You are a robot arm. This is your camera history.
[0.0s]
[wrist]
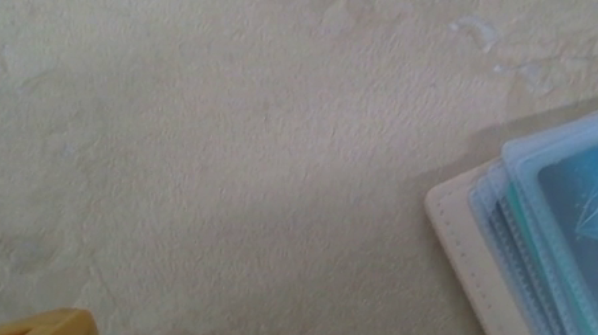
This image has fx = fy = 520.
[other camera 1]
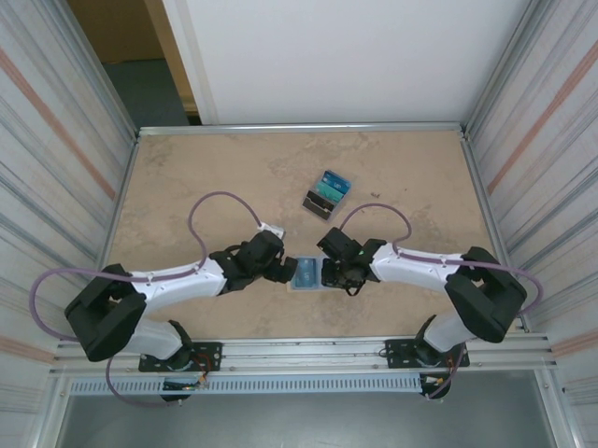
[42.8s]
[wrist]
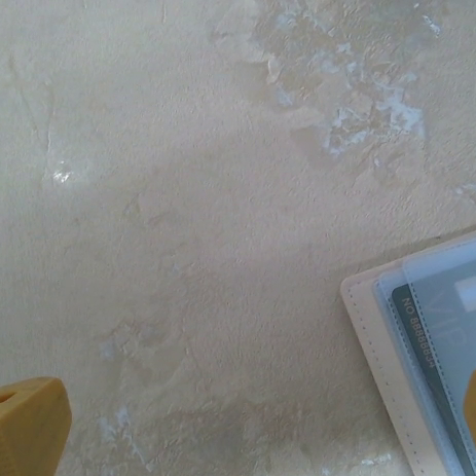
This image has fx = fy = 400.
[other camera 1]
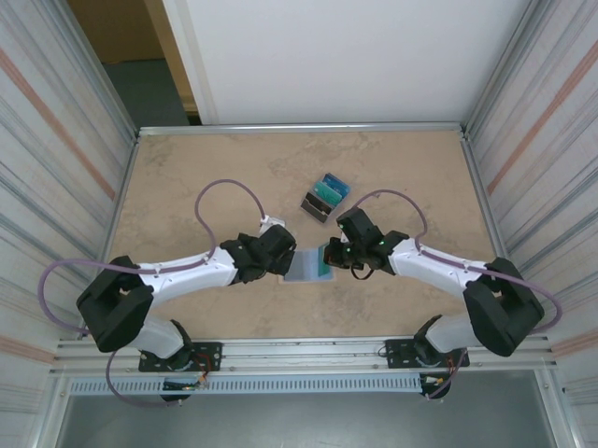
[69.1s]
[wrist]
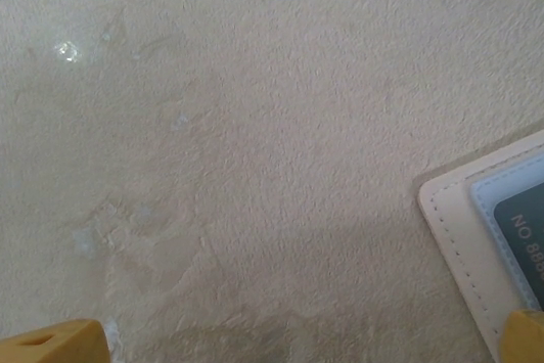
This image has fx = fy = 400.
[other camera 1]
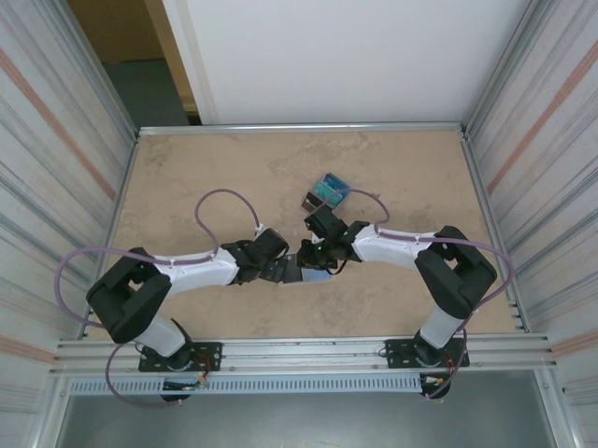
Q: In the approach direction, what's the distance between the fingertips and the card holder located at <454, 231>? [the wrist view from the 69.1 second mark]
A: 1.7 centimeters
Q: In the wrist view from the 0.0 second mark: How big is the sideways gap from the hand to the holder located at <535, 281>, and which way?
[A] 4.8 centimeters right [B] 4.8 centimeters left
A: [A]
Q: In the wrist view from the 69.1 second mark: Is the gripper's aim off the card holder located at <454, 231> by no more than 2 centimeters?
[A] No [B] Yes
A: [A]
